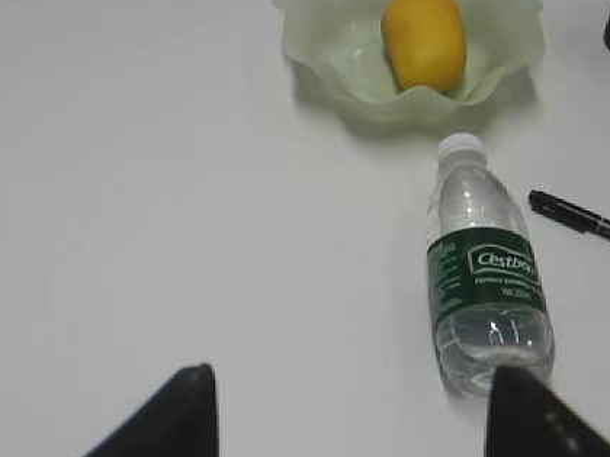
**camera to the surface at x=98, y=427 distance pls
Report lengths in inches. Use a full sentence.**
The range from the camera to the surface at x=98, y=427 is 15.0 in.

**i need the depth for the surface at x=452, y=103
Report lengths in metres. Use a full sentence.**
From where the picture was taken, the surface at x=452, y=103 is about 0.495 m away.

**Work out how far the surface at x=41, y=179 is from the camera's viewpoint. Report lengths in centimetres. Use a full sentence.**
The depth of the surface at x=41, y=179 is 50.8 cm.

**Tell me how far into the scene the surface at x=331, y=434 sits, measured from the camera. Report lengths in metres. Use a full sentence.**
The camera is separated from the surface at x=331, y=434 by 0.374 m.

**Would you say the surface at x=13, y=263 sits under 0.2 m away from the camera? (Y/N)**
N.

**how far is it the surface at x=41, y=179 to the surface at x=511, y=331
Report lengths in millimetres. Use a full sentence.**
The 3D distance between the surface at x=41, y=179 and the surface at x=511, y=331 comes to 340 mm.

